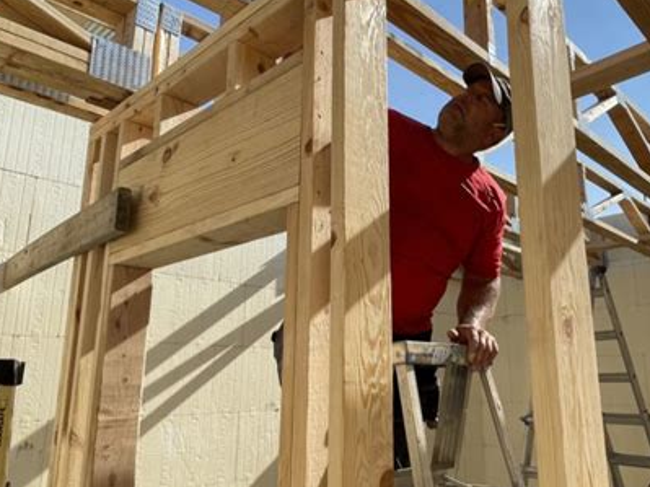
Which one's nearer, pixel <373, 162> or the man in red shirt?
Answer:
pixel <373, 162>
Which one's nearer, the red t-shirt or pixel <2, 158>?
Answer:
red t-shirt
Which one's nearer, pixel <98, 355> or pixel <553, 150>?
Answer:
pixel <553, 150>
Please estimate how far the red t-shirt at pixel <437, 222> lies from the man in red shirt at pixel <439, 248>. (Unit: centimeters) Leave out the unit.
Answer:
7
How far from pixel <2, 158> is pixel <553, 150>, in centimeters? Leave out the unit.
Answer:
225
